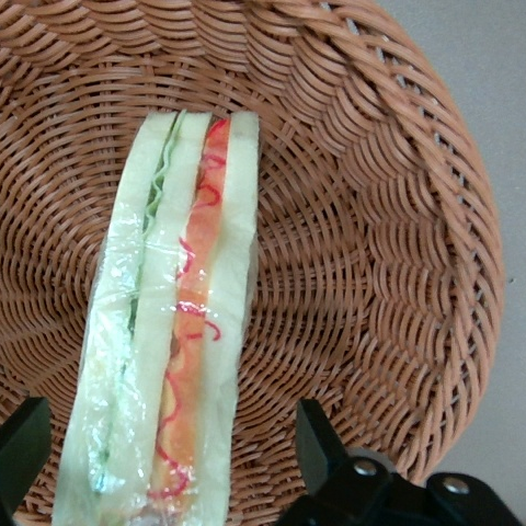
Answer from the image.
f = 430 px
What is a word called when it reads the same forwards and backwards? It is called a palindrome.
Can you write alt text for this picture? A gripper's view of a clear-wrapped sandwich in a brown wicker basket.
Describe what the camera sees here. A long wrapped sandwich with pale bread and green and orange-red fillings lies in a round brown woven basket. The basket rests on a plain grey surface. Black gripper parts show at the bottom of the view.
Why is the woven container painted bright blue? It isn't blue; it's brown.
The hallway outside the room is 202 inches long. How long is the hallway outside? 202 inches
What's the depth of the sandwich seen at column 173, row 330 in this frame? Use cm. 13.8 centimetres
